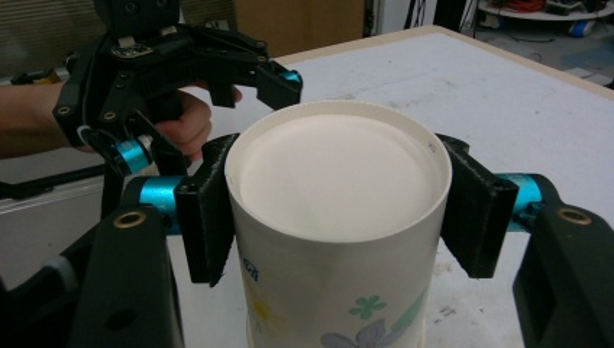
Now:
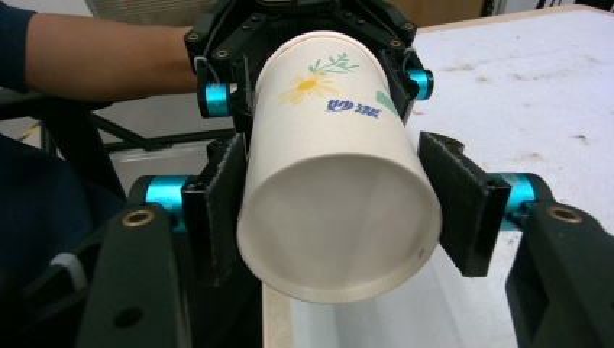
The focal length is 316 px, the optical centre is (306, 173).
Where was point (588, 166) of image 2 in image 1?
hidden
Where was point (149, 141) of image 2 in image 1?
[19, 187]
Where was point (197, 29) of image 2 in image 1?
moved
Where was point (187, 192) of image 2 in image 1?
on the gripper
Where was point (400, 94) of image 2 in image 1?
moved
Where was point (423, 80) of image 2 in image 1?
moved
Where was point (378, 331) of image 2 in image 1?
out of view
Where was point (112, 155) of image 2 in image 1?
out of view
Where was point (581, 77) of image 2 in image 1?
[442, 101]
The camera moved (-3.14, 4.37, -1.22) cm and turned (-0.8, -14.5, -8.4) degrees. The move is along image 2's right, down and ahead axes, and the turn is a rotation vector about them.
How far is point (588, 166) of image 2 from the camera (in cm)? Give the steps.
Same point in image 1: hidden, so can't triangulate
Depth by eye: about 23.9 cm
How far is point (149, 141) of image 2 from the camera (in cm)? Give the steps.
Same point in image 1: (19, 187)
Lens distortion: small
Corrected for the turn = (19, 187) rotated by (0.8, 14.5, 8.4) degrees = (141, 151)
Disparity in y = 151 - 141 = 10 px
Pixels from centre = 151 - 173 = -22 px
Depth = (focal length * move down - pixels from centre * move ahead) / disparity = (316 * 4.37 - (-22) * (-1.22)) / 10 = (1380.92 - 26.84) / 10 = 1354.08 / 10 = 135.4 cm
